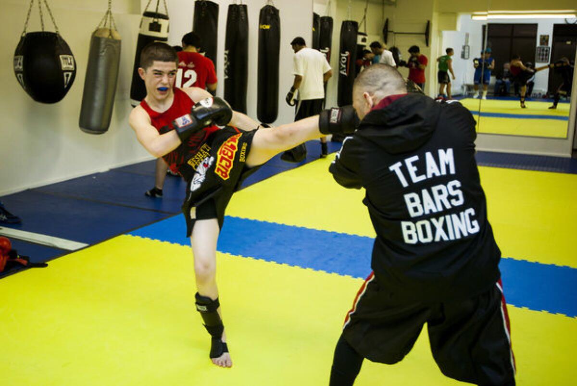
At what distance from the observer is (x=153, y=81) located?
2670mm

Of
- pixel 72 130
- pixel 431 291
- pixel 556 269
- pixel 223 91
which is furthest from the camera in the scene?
pixel 223 91

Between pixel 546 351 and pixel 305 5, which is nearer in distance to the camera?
pixel 546 351

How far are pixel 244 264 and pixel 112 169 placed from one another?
321cm

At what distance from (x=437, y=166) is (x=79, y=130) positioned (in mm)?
5034

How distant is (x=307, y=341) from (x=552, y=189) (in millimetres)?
4099

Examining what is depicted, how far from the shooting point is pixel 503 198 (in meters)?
5.31

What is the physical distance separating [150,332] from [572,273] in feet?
8.60

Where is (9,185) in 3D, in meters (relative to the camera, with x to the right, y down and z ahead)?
(-2.59, -0.07, 5.14)

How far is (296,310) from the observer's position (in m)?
2.95

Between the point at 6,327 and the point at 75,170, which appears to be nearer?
the point at 6,327

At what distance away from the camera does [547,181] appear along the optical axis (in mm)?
6102

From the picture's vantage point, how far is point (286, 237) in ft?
13.5

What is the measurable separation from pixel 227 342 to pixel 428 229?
1.44 metres

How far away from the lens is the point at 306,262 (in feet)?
11.9

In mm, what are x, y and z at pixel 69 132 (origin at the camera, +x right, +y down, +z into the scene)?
(-2247, -622, 5676)

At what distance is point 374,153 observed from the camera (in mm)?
1569

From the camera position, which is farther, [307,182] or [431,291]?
[307,182]

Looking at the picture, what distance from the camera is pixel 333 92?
893 centimetres

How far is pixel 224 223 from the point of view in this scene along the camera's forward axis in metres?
4.40

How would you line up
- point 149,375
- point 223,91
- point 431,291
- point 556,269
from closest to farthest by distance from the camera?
point 431,291 < point 149,375 < point 556,269 < point 223,91

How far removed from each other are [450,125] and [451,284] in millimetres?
443

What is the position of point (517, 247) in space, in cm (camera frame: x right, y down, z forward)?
(165, 39, 398)
